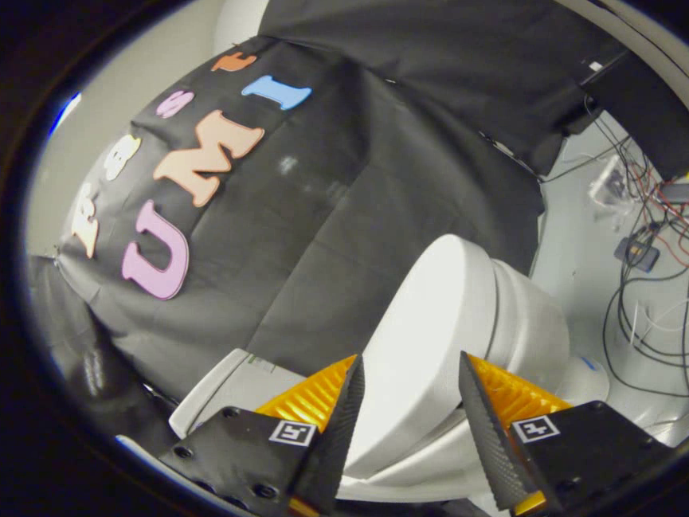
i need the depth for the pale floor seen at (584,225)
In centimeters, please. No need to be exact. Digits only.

42

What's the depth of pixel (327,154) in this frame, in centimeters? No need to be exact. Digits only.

71

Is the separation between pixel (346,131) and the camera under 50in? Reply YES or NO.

YES

